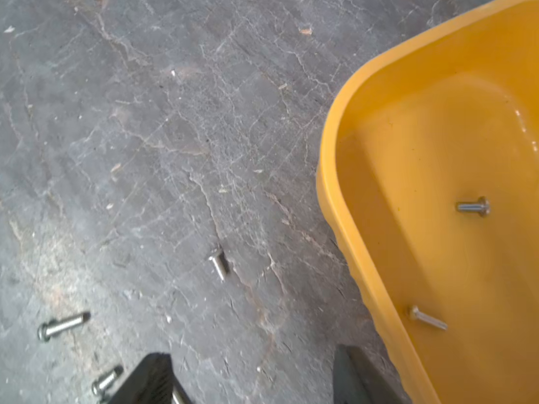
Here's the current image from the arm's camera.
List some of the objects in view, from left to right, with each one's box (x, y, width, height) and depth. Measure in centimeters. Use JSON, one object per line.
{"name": "silver metal screw", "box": [38, 312, 52, 30], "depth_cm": 18.2}
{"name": "silver metal screw", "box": [91, 365, 32, 33], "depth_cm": 17.7}
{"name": "silver metal screw", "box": [455, 196, 36, 21], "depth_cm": 19.8}

